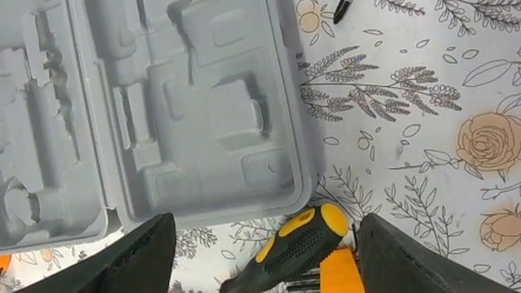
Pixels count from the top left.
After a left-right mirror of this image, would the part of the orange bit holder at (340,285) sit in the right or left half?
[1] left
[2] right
[1] left
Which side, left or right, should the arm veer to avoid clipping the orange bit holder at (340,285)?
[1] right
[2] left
[2] left
